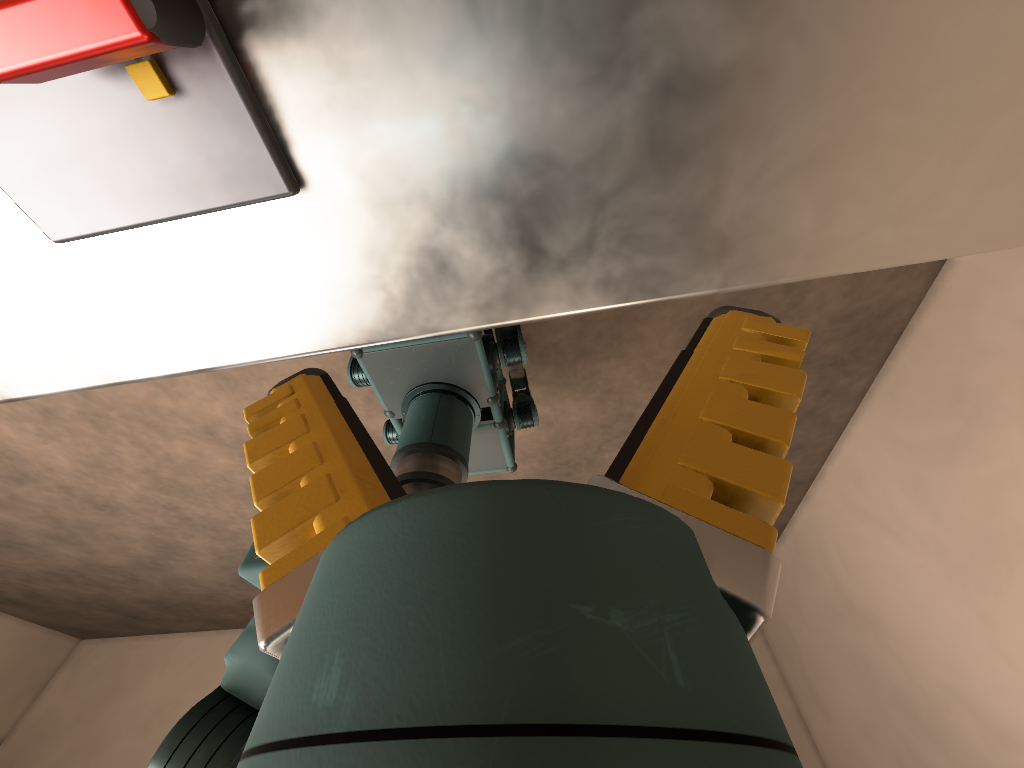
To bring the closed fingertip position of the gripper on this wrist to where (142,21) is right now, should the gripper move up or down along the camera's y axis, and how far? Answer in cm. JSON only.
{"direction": "up", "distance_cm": 16.5}

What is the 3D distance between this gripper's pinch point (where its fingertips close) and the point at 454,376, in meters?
0.73

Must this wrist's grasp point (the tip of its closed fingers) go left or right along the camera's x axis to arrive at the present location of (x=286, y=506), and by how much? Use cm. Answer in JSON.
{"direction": "left", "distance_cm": 4.5}

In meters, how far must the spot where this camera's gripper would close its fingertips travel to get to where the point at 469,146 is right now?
0.21

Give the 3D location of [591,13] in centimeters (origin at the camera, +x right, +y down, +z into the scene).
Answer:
(4.5, -21.1, 20.5)

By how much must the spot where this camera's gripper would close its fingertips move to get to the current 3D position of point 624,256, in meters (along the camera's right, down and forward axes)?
(0.091, -0.102, 0.175)

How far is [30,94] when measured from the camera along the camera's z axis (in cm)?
21.7

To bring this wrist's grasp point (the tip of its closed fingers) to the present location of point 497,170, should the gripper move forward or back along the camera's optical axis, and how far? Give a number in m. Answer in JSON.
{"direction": "forward", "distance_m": 0.136}

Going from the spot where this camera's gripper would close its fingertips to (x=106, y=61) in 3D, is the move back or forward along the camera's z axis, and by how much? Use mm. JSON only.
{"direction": "forward", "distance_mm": 67}

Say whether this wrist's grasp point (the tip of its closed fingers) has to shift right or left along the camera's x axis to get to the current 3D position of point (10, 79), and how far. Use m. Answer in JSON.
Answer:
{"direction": "left", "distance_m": 0.251}

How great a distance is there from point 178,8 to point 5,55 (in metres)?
0.09

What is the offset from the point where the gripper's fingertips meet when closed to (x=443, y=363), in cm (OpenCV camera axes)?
(-15.4, -4.4, 69.2)

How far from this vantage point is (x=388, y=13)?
0.20 meters

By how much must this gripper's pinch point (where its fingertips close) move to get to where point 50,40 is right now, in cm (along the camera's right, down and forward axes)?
(-21.7, -15.9, 5.1)

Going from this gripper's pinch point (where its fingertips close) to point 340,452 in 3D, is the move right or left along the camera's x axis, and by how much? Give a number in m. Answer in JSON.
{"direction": "left", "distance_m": 0.039}

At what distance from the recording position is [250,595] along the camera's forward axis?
113.31 inches

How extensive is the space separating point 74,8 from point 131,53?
2.0cm

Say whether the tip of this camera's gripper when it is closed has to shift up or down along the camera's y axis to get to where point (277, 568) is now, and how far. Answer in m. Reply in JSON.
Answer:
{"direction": "down", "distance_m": 0.033}

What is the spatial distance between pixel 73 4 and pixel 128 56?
0.02 meters

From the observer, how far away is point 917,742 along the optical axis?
4.993ft
